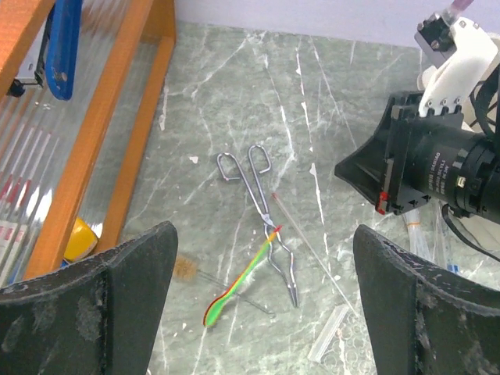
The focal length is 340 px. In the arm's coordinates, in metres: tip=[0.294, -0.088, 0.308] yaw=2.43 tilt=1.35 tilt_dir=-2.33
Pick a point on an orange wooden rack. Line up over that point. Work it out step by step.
Orange wooden rack: pixel (88, 148)
Spot straight below the gripper: (217, 308)
Offset right in the image: about -0.132 m
Offset up in the image: about 0.108 m
Image right, in the arm's axes = (cos(yaw), sin(yaw)) = (cos(2.43), sin(2.43)) = (-0.757, 0.653)
Image up, in the arm's axes = (-sin(yaw), cos(yaw)) = (-0.653, -0.757)
Move = offset right * image right + offset up * image up = -0.132 * (-0.757, 0.653) + 0.108 * (-0.653, -0.757) = (0.029, -0.168) m
Goal = tip + move = (0.294, -0.088) + (0.029, -0.168) = (0.323, -0.256) m
Distance to move = sqrt(0.029^2 + (-0.168)^2) = 0.170 m
Lined up before moving (within 0.02 m)? 0.170 >= 0.02, so no
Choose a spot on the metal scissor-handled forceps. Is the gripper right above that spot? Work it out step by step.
Metal scissor-handled forceps: pixel (264, 211)
Spot straight below the gripper: (217, 308)
Offset right in the image: about 0.052 m
Offset up in the image: about 0.132 m
Image right, in the arm's axes = (cos(yaw), sin(yaw)) = (cos(2.43), sin(2.43)) = (-0.757, 0.653)
Image up, in the arm's axes = (-sin(yaw), cos(yaw)) = (-0.653, -0.757)
Move = offset right * image right + offset up * image up = 0.052 * (-0.757, 0.653) + 0.132 * (-0.653, -0.757) = (-0.126, -0.066) m
Goal = tip + move = (0.294, -0.088) + (-0.126, -0.066) = (0.168, -0.154) m
Distance to move = sqrt((-0.126)^2 + (-0.066)^2) = 0.142 m
Lined up (within 0.02 m)? 0.142 >= 0.02, so no
